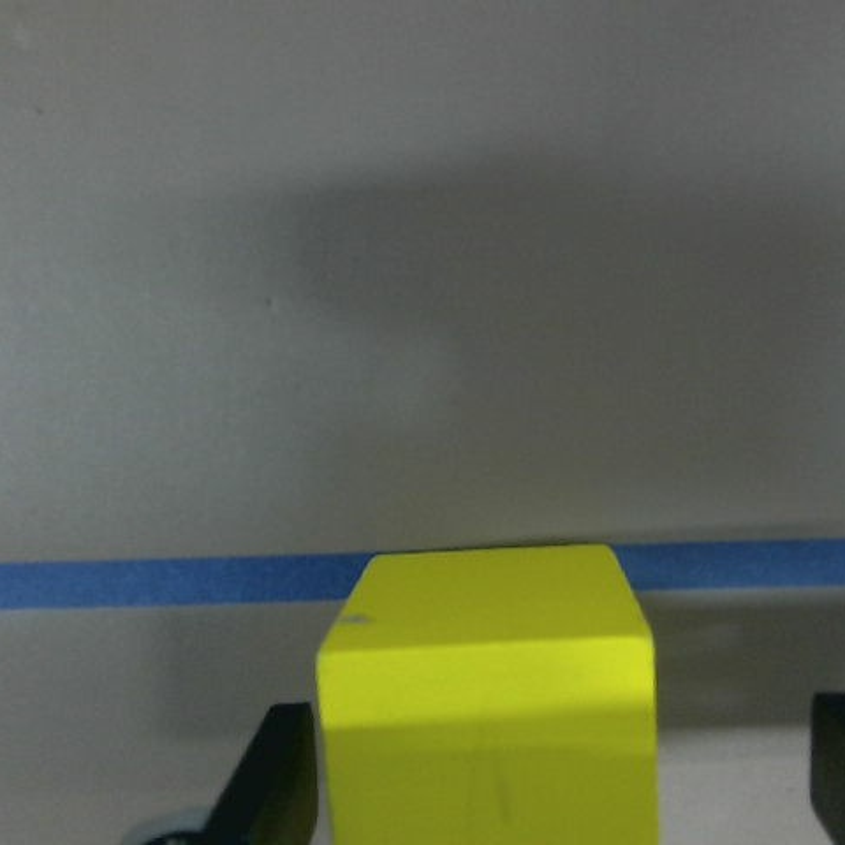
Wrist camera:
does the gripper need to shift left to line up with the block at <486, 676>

Yes

